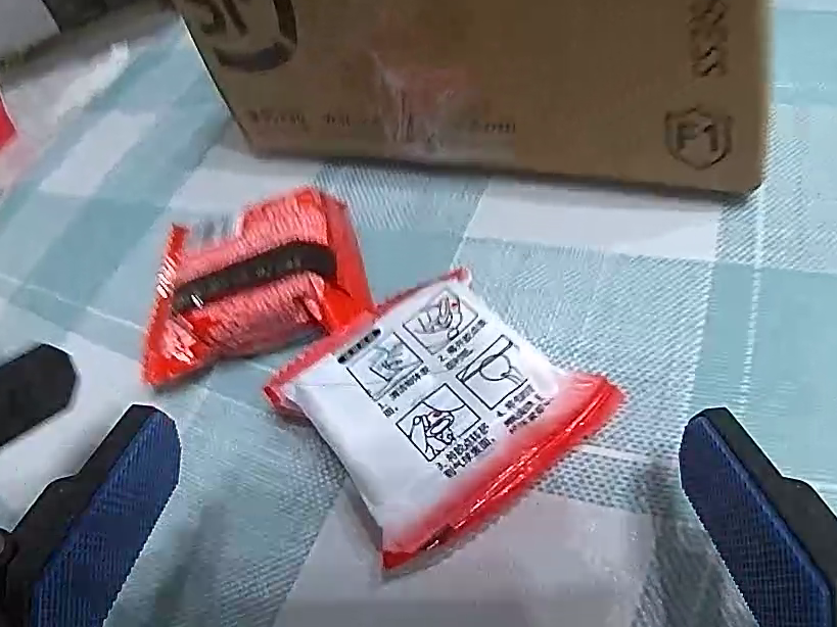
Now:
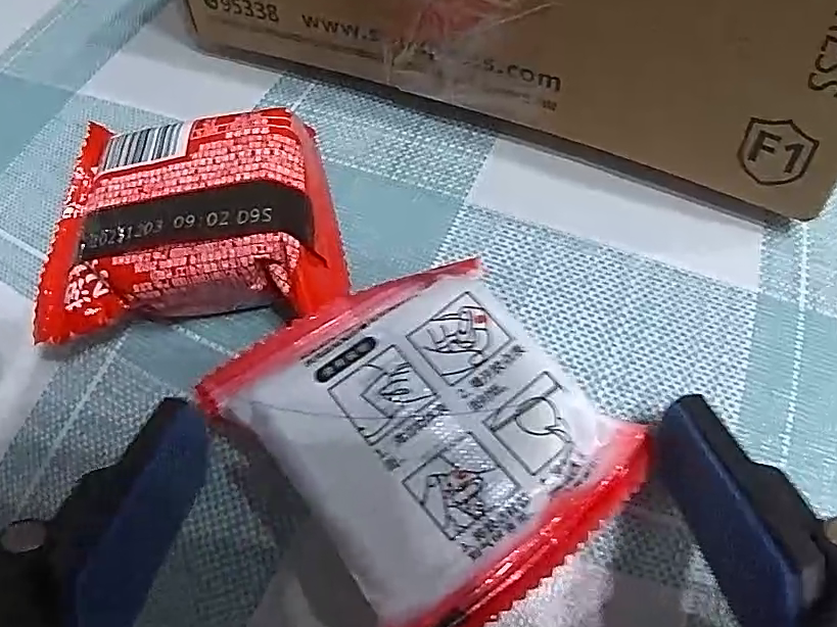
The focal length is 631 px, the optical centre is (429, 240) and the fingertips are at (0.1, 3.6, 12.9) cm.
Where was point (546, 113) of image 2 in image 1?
[514, 153]
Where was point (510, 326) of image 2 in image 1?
[477, 307]
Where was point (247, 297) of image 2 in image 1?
[296, 330]
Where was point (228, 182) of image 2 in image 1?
[272, 247]
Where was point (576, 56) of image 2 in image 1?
[519, 101]
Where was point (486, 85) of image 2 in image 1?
[465, 141]
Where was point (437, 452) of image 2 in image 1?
[420, 400]
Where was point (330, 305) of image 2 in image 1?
[353, 321]
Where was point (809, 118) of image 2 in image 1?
[711, 101]
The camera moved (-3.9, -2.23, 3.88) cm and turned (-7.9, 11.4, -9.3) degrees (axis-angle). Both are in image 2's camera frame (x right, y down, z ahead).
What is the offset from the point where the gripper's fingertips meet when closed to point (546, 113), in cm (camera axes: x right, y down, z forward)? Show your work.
Same point in image 1: (514, 153)
Lens distortion: small
Corrected for the turn = (514, 153) rotated by (7.9, -11.4, 9.3) degrees = (409, 68)
Shift in x = 409 - 546 = -137 px
Pixels from centre = 409 - 429 = -20 px
Depth = (focal length * move right - pixels from centre * move ahead) / shift = (631 * (-3.9) - (-20) * 3.88) / (-137) = (-2460.9 - (-77.6)) / (-137) = -2383.3 / (-137) = 17.4 cm
Right of the camera = (x - centre x) * depth / focal length = (546 - 429) * 17.4 / 631 = 3.2 cm
Down from the camera = (y - centre y) * depth / focal length = (113 - 240) * 17.4 / 631 = -3.5 cm
From the fingertips = (right, down, depth) - fingertips = (3.2, -3.5, 17.4) - (0.1, 3.6, 12.9) = (3.1, -7.1, 4.5) cm
Between the fingers? no
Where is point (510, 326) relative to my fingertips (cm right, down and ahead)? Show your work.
Same point in image 1: (477, 307)
Lens distortion: small
Corrected for the turn = (477, 307) rotated by (7.9, -11.4, 9.3) degrees = (347, 217)
Shift in x = 347 - 510 = -163 px
Pixels from centre = 347 - 429 = -82 px
Depth = (focal length * move right - pixels from centre * move ahead) / shift = (631 * (-3.9) - (-82) * 3.88) / (-163) = (-2460.9 - (-318.16)) / (-163) = -2142.74 / (-163) = 13.1 cm
Right of the camera = (x - centre x) * depth / focal length = (510 - 429) * 13.1 / 631 = 1.7 cm
Down from the camera = (y - centre y) * depth / focal length = (326 - 240) * 13.1 / 631 = 1.8 cm
From the fingertips = (right, down, depth) - fingertips = (1.7, 1.8, 13.1) - (0.1, 3.6, 12.9) = (1.6, -1.8, 0.2) cm
Between the fingers? maybe
